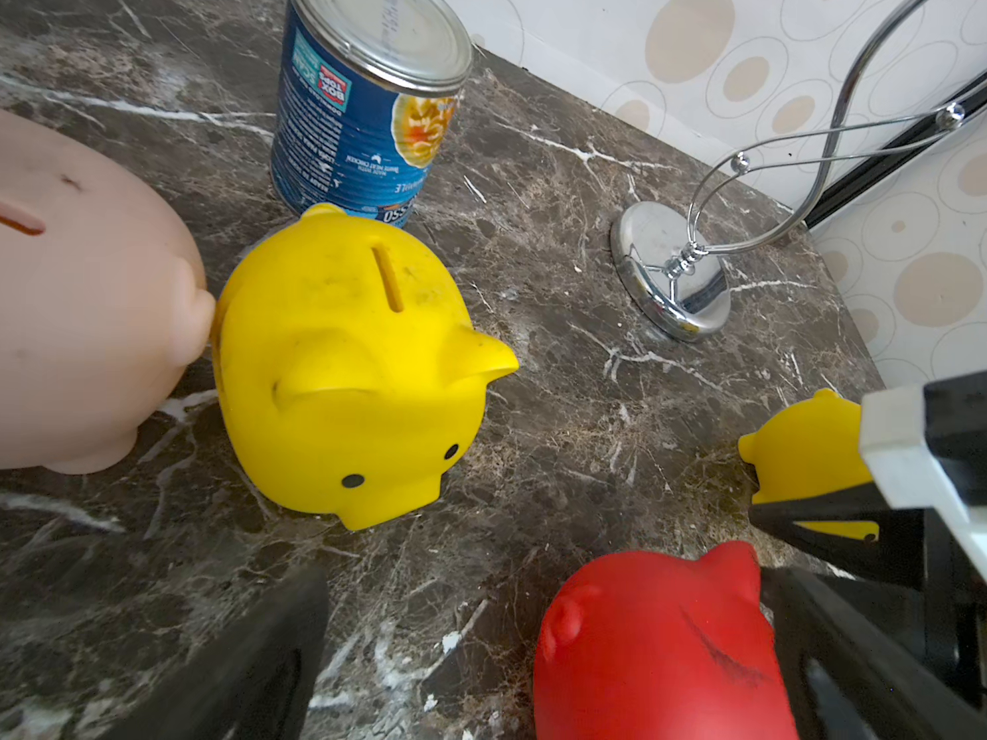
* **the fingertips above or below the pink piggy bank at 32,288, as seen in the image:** below
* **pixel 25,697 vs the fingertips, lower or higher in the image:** lower
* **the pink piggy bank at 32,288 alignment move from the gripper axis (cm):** left: 13.3; up: 4.7
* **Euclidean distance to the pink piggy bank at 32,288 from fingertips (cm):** 14.9
